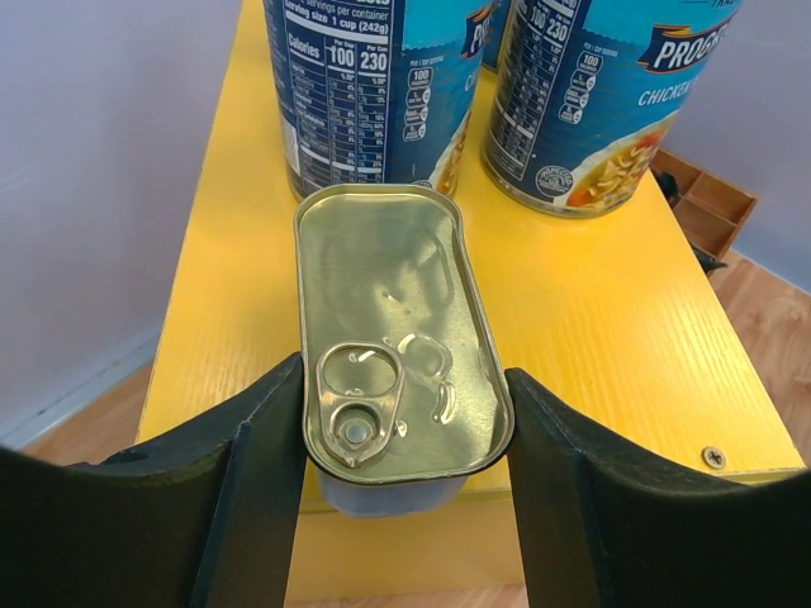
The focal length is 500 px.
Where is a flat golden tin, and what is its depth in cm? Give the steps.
Position in the image: (395, 318)
Edge pixels: (302, 339), (489, 332)
Size in pixels = sqrt((489 - 302)^2 + (339 - 332)^2) = 187 px
Real size: about 5.2 cm
Distance = focal length * real size / size in pixels = 500 * 5.2 / 187 = 13.9 cm
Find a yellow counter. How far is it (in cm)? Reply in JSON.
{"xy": [608, 318], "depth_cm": 21.2}
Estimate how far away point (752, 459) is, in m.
0.18
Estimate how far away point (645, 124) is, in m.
0.20
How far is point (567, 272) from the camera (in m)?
0.23
